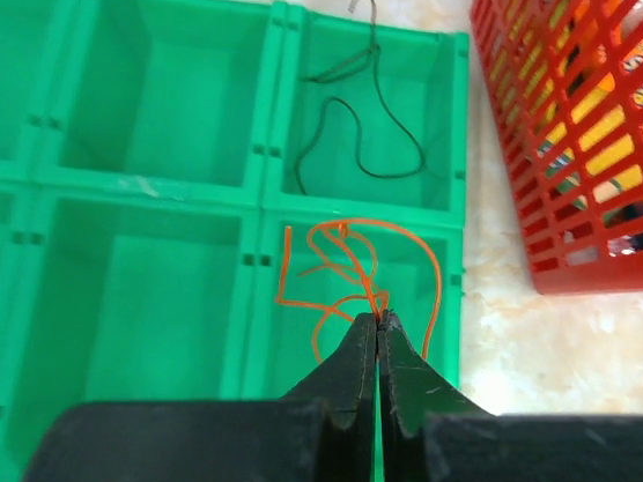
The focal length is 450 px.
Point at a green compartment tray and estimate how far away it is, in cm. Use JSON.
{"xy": [132, 311], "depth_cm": 30.9}
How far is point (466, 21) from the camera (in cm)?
39.7
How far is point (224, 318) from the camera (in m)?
0.318
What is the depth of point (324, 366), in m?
0.097
